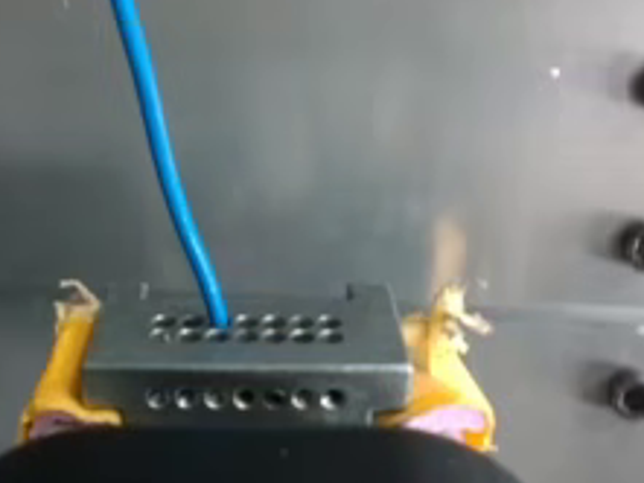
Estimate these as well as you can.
The front-to-back separation from the connector located at [240, 356] back to the point at [53, 295] is 85 millimetres.
The camera depth at the point at [10, 4] is 185 millimetres.
The distance from the camera to the point at [21, 62] is 188 millimetres.
The point at [441, 1] is more remote from the camera than the point at [196, 466] by 96 millimetres.
